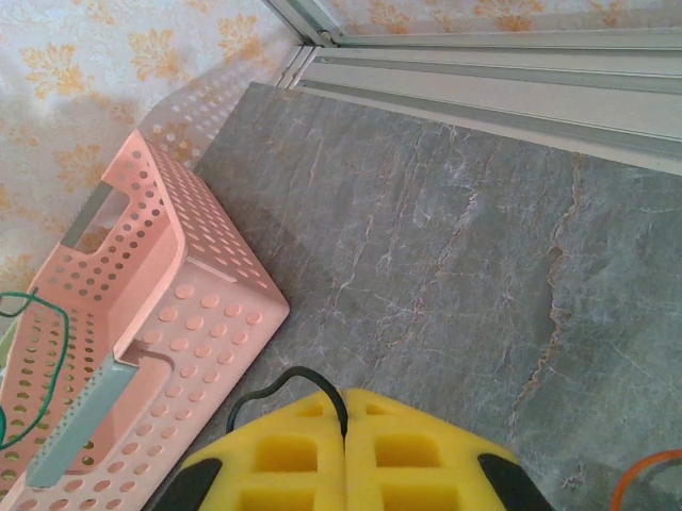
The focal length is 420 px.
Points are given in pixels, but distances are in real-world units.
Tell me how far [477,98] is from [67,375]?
39.7 centimetres

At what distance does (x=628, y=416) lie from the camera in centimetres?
12.8

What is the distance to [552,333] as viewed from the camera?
15.3 cm

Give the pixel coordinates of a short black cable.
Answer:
(304, 371)

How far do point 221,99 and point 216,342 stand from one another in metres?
0.348

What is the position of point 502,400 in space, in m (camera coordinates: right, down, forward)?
(0.059, 0.056, 0.155)

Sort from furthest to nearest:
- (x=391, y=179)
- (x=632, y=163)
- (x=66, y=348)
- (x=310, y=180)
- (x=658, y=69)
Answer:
(x=66, y=348), (x=310, y=180), (x=391, y=179), (x=658, y=69), (x=632, y=163)

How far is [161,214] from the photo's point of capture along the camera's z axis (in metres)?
0.453

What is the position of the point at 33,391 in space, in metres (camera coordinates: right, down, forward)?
(-0.247, 0.110, 0.327)

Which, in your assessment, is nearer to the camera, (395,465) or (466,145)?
(395,465)

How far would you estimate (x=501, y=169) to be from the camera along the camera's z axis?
20.0 centimetres

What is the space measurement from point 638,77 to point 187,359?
0.266m

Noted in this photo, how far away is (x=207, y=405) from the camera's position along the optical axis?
0.252 m

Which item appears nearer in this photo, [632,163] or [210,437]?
[632,163]

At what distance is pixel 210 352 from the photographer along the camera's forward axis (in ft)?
0.770

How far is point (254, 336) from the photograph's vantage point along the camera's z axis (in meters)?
0.247

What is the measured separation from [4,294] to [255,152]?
32.0 cm

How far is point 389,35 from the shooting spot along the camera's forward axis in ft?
1.357

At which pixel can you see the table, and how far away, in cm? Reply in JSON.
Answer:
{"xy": [481, 214], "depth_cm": 19.7}
